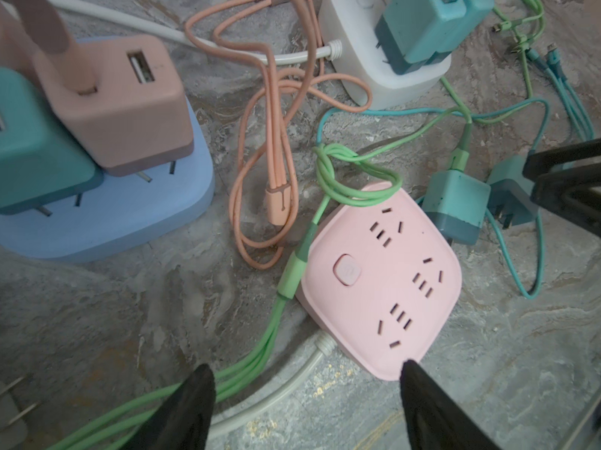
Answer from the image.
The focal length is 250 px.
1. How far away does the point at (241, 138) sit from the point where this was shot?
6.6 in
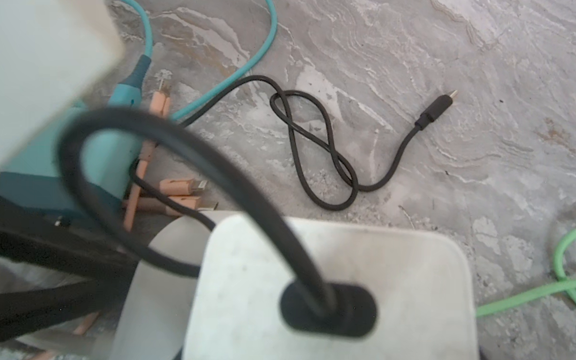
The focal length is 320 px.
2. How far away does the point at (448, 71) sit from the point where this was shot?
7.0 in
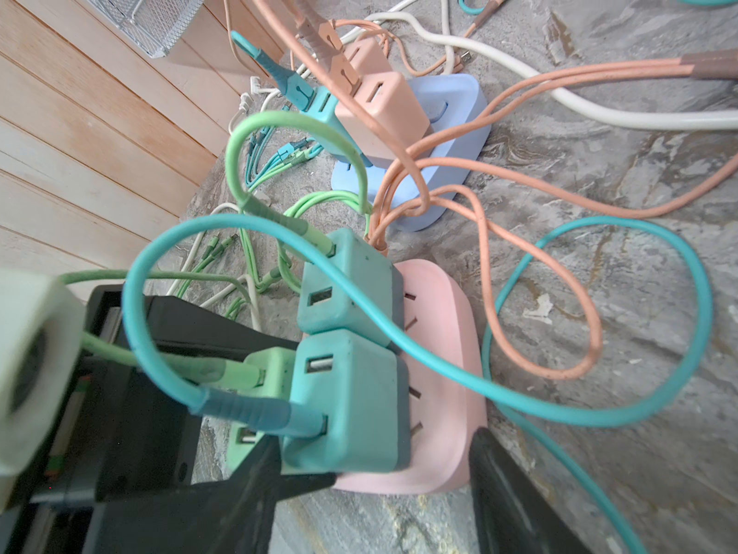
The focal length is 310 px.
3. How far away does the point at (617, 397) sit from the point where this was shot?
4.6 in
